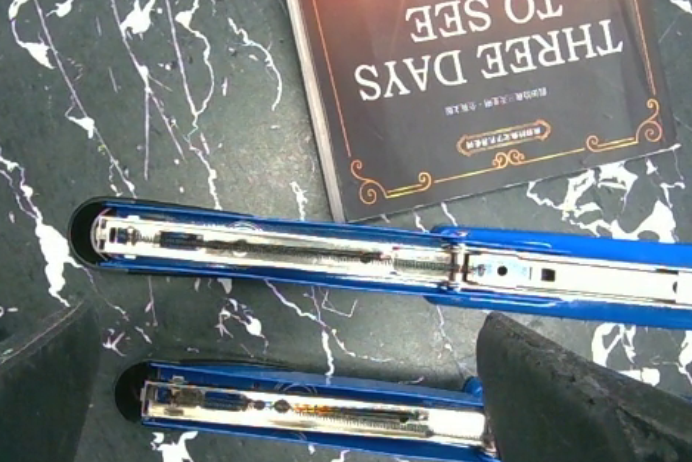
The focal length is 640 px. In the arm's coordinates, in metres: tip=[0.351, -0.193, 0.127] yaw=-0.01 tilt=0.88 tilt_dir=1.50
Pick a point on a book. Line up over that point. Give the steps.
Book: pixel (477, 36)
Where the gripper would land: (268, 289)
Offset right in the picture ~ 0.081 m
Offset up in the picture ~ 0.100 m
Picture right, in the arm's axes = (cos(yaw), sin(yaw)) = (cos(-0.01), sin(-0.01)) = (1.000, -0.010)
Picture up, in the arm's axes = (-sin(yaw), cos(yaw)) = (0.010, 1.000)
Move = offset right * picture right + offset up * picture up = 0.081 * (1.000, -0.010) + 0.100 * (0.010, 1.000) = (0.082, 0.099) m
Goal = tip + move = (0.351, -0.193) + (0.082, 0.099) = (0.433, -0.094) m
Length of the move = sqrt(0.082**2 + 0.099**2) = 0.129 m
Lined up before moving (within 0.02 m)? 0.129 >= 0.02, so no
